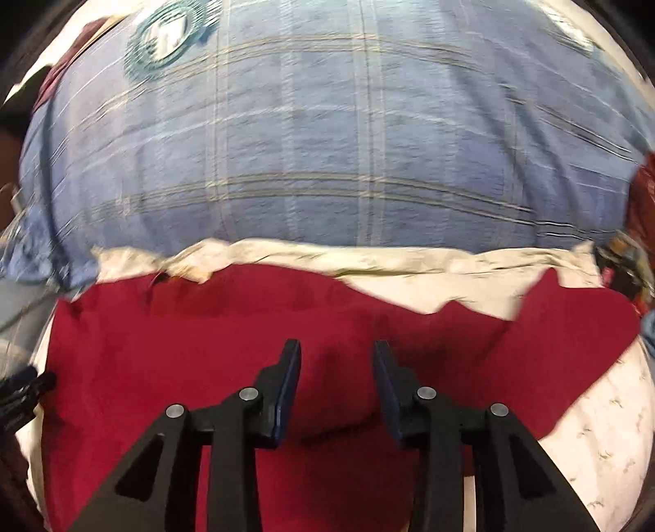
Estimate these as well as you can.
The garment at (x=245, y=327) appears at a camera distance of 7 in.
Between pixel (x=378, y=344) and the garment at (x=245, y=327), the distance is 5 in.
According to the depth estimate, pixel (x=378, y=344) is 4 in from the camera.
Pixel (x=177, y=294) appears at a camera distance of 8 in.
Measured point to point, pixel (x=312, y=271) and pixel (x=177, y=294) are 5 in apart.
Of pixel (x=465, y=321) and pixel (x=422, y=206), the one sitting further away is pixel (x=422, y=206).
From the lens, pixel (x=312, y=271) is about 9 in away.
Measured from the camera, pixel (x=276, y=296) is 8 in away.
